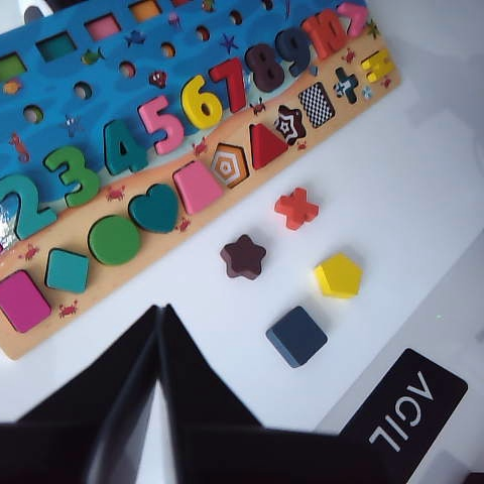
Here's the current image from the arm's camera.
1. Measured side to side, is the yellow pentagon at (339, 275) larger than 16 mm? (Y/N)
Y.
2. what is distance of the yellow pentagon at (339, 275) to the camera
36.3 cm.
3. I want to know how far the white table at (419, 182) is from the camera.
42.2 cm.
